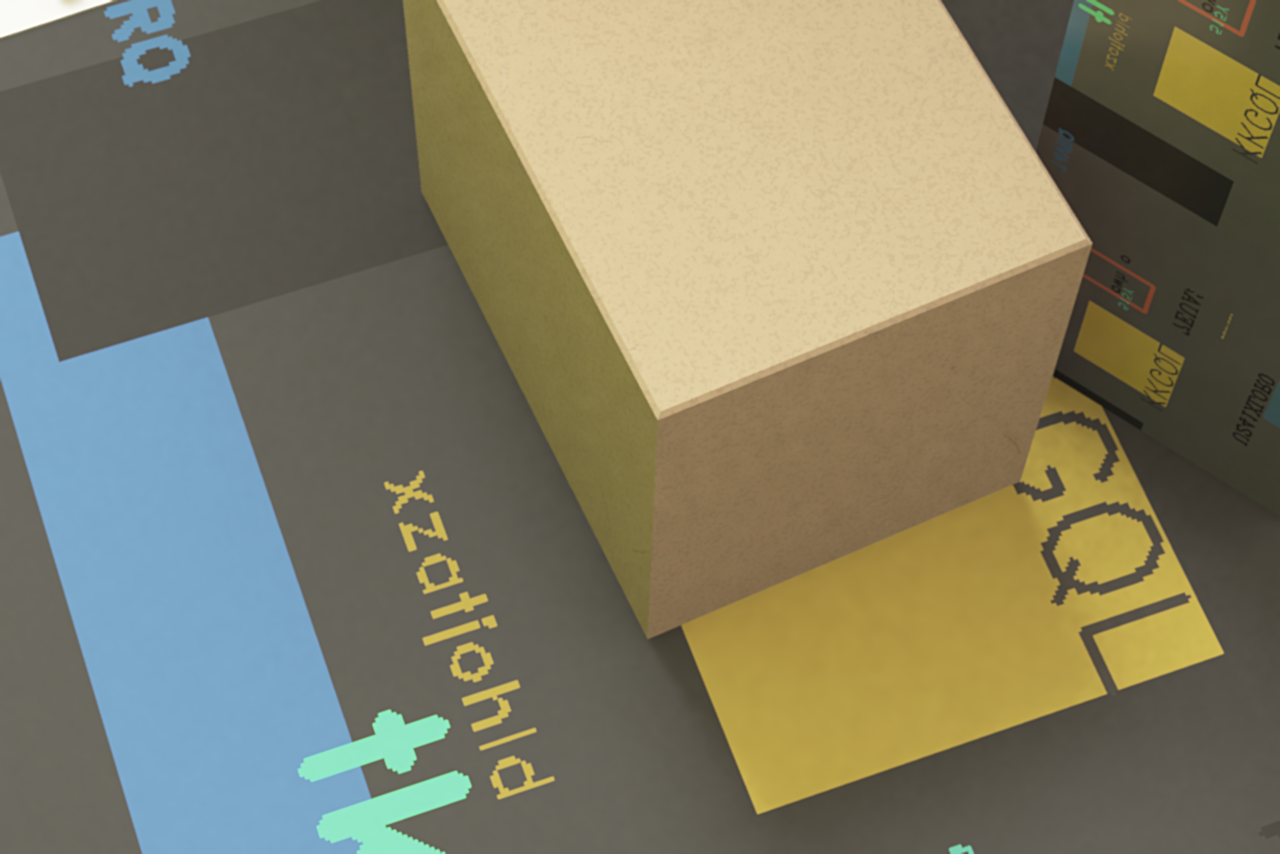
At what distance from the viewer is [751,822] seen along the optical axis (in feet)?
1.580

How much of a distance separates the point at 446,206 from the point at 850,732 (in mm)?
121

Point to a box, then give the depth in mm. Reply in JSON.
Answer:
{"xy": [747, 268], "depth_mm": 434}

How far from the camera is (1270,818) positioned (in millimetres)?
483

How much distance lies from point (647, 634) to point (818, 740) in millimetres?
35

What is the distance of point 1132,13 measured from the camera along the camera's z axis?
42.6 centimetres

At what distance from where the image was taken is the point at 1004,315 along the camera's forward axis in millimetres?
446

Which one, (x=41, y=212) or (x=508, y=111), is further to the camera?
(x=41, y=212)

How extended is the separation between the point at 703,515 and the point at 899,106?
7.3 centimetres

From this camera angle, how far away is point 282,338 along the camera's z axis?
52.3 centimetres

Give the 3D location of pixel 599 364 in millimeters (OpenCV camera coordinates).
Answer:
(-6, -10, 446)

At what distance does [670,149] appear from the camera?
17.47 inches

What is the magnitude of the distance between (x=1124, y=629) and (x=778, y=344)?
10.7 centimetres

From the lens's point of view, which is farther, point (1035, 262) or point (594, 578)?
point (594, 578)

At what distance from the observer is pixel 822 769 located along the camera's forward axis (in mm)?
486

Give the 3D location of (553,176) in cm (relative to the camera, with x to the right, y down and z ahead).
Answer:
(-1.3, -3.9, 44.1)

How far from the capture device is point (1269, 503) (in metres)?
0.508

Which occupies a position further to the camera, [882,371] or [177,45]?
[177,45]
